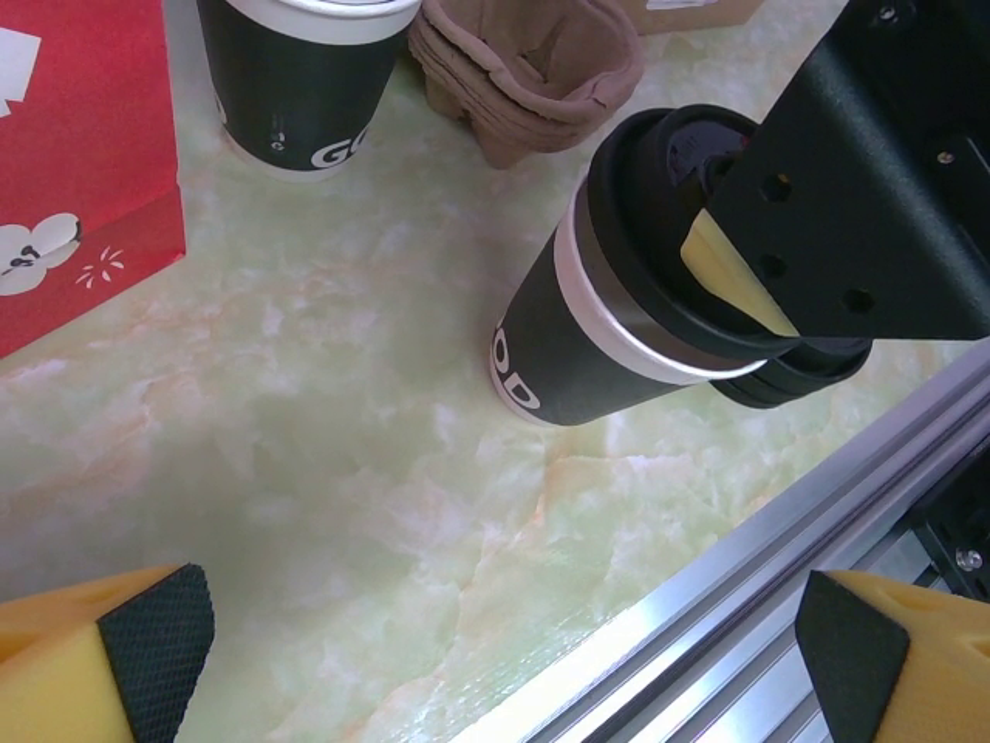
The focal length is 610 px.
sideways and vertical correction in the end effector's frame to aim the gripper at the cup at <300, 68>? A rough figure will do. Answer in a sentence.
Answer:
Move 0.07 metres to the left and 0.06 metres up.
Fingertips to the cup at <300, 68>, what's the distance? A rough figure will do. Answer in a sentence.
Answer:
Distance is 0.19 metres.
